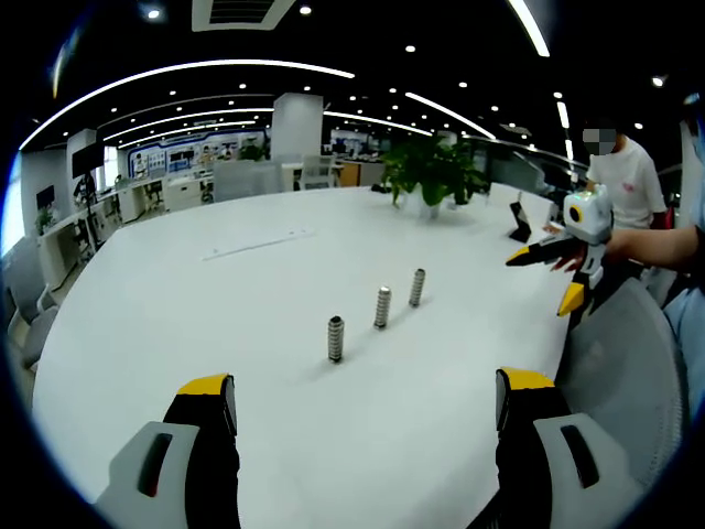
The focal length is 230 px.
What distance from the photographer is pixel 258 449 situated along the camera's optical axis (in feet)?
0.452

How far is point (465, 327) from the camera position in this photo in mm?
304

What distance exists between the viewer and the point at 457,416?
182mm

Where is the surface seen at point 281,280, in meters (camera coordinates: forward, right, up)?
(0.378, -0.138, -0.023)

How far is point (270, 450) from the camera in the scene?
140 mm

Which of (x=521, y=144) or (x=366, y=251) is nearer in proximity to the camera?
(x=366, y=251)

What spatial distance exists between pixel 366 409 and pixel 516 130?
7530 millimetres

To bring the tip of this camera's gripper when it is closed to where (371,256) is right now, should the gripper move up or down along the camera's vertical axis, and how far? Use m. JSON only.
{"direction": "up", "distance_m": 0.081}

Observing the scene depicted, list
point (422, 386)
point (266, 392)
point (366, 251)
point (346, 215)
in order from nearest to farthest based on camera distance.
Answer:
point (266, 392) → point (422, 386) → point (366, 251) → point (346, 215)

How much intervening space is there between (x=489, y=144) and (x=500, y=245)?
6.709 meters

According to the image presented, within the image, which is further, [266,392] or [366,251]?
[366,251]

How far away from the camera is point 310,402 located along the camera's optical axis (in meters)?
0.192

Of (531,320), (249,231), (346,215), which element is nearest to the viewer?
(531,320)

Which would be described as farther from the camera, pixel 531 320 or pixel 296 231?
pixel 296 231

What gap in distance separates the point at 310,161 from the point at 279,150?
2.677m

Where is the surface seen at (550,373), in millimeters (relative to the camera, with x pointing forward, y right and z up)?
(215, 254, -144)

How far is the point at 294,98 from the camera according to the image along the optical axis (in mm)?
4649

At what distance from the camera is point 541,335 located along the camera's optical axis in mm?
284

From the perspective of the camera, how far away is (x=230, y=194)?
1169 millimetres

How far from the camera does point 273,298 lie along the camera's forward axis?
1.092 ft

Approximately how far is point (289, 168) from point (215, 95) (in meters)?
3.929

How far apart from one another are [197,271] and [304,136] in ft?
19.187

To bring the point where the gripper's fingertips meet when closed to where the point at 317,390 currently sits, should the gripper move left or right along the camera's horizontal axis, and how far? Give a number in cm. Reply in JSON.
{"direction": "left", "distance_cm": 4.8}

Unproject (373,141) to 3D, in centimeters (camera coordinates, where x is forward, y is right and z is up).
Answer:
(605.2, 32.0, 361.7)

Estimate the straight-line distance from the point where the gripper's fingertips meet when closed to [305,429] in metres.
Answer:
0.113

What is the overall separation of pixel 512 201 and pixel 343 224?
4.154 feet

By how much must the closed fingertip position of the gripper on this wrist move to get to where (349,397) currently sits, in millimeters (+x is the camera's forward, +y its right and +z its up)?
(87, -16, -69)
